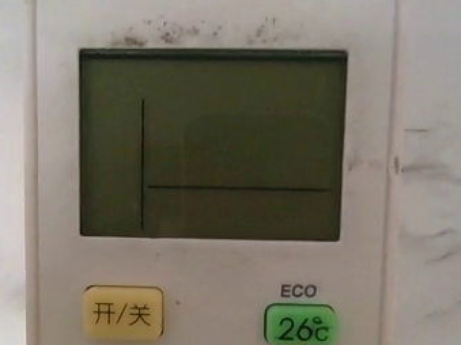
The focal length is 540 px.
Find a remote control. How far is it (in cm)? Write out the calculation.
Pixel: (214, 194)
Opposite edges: (29, 256), (392, 256)
Apparent size = 392 - 29 = 363 px
Physical size ≈ 5.3 cm
Distance from the camera = focal length · physical size / apparent size = 540 · 5.3 / 363 = 7.9 cm
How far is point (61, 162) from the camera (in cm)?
7.8
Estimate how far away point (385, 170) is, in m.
0.07
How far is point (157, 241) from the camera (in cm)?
7.8
